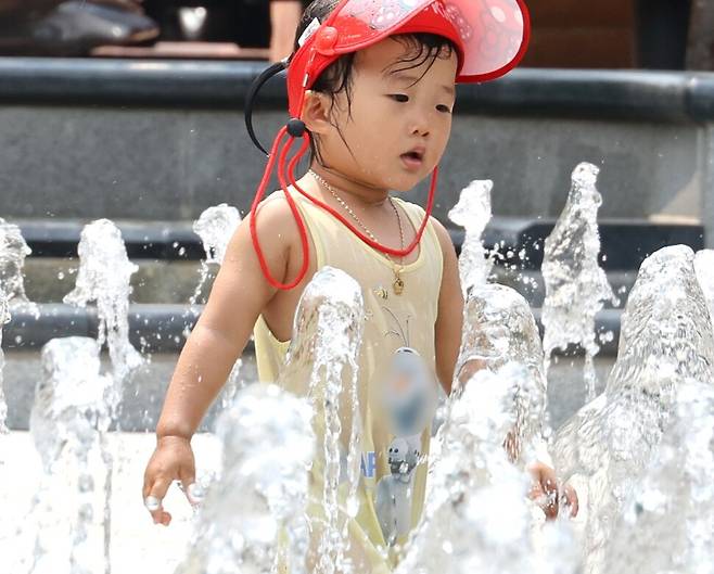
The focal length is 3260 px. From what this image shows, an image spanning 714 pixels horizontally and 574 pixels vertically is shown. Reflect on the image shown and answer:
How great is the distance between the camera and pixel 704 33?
54.1 ft

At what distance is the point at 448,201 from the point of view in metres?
11.8

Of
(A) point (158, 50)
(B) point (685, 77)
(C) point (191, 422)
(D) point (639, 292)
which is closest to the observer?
(C) point (191, 422)

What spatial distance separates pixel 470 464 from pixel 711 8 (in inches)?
469

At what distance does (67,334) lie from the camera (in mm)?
10180

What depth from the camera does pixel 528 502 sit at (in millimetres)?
5355

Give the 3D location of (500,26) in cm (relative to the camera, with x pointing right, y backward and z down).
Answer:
(26, -584, -47)

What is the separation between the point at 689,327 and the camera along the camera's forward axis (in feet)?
22.6

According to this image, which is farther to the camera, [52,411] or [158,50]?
[158,50]

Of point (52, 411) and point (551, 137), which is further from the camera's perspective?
point (551, 137)

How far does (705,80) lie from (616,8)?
8627 millimetres

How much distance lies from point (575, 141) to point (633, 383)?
16.0 ft

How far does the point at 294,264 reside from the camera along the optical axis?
5418 mm

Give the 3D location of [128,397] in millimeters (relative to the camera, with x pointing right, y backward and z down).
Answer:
(-706, -10070, 342)

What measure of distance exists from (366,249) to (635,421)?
1226 millimetres

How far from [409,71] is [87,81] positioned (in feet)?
20.7

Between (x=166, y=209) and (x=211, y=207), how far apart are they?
0.83 ft

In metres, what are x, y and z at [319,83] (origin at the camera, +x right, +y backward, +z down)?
(-0.06, -5.61, -0.35)

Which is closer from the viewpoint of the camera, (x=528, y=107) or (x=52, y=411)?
(x=52, y=411)

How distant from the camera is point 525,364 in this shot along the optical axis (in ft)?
20.7

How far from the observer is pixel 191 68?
1148cm

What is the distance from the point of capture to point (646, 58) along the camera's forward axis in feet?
54.1

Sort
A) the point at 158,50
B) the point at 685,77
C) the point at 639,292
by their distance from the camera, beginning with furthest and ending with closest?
1. the point at 158,50
2. the point at 685,77
3. the point at 639,292
